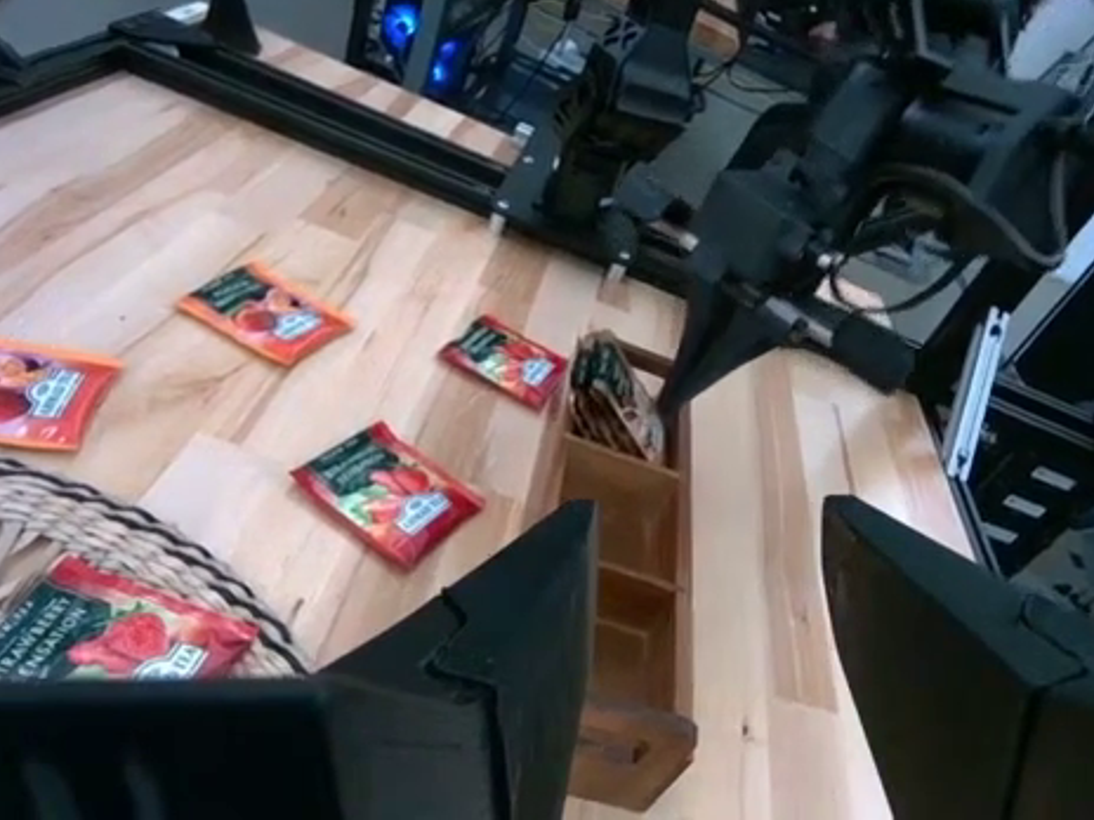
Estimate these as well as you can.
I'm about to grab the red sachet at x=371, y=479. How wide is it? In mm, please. 76 millimeters
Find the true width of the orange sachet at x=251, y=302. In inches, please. 3.0 inches
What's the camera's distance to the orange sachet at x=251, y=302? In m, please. 0.446 meters
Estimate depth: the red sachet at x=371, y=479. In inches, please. 15.2 inches
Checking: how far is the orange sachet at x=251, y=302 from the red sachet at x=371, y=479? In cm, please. 14.7 centimeters
